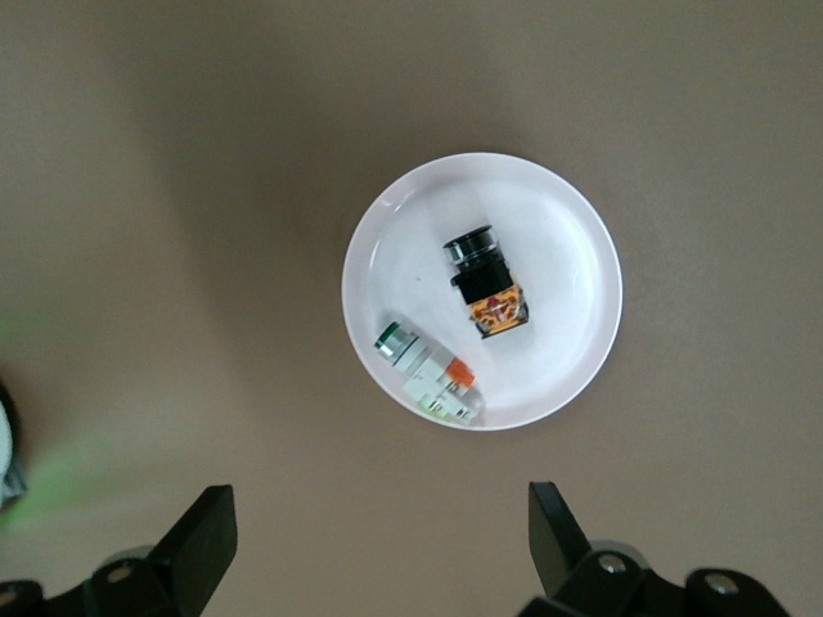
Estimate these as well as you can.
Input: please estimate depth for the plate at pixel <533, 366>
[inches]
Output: 13.3in
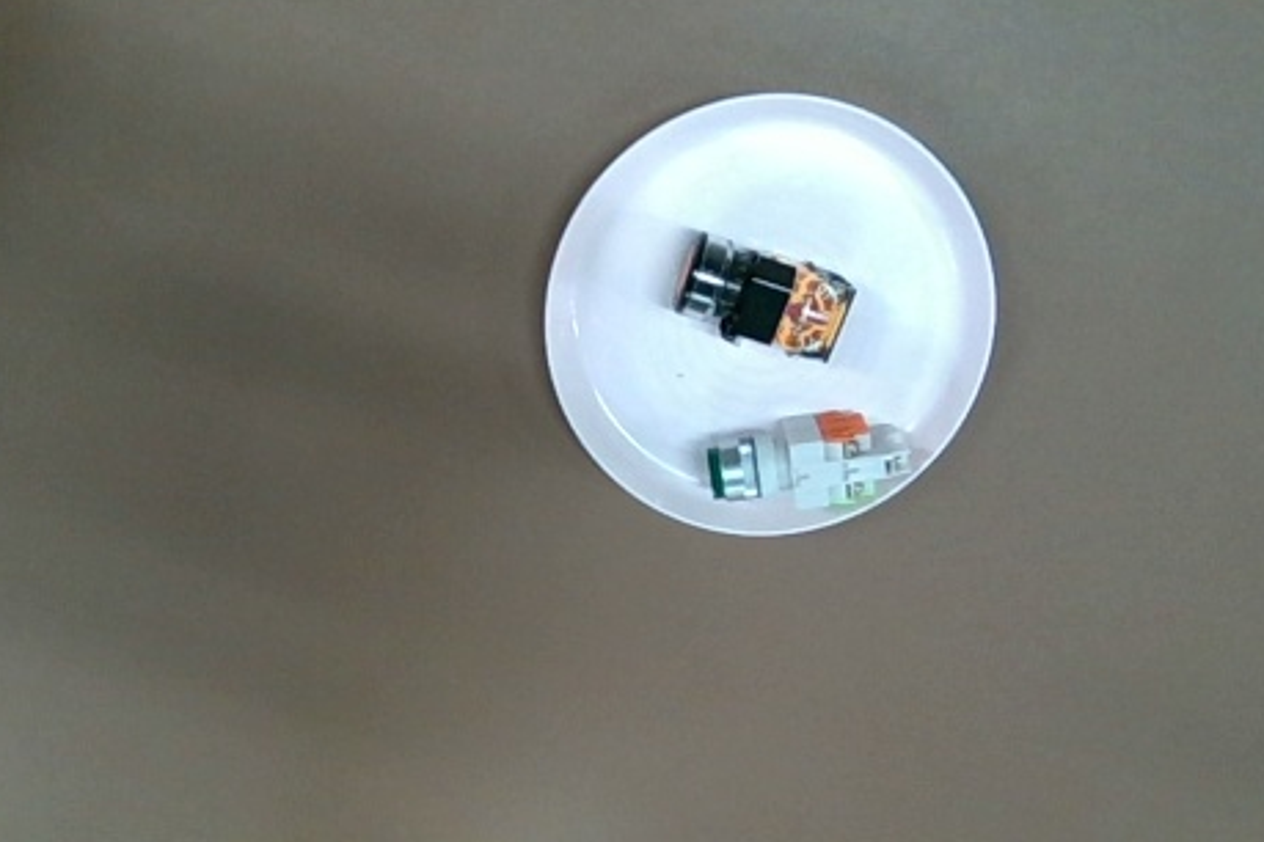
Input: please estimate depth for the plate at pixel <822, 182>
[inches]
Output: 16.9in
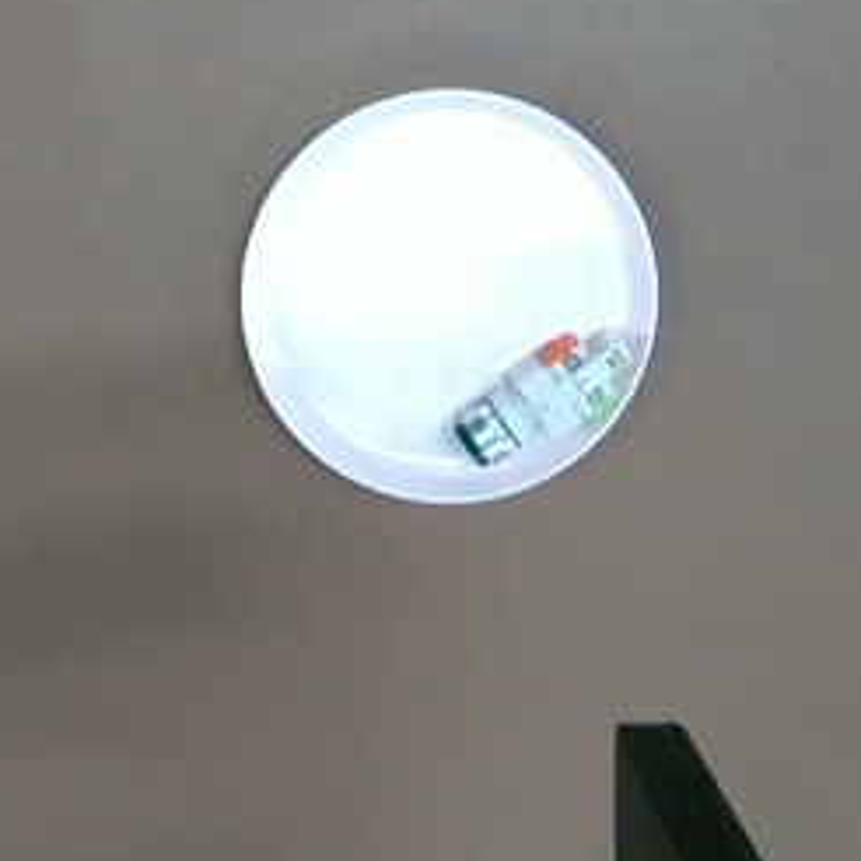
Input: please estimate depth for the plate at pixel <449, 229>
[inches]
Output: 24.0in
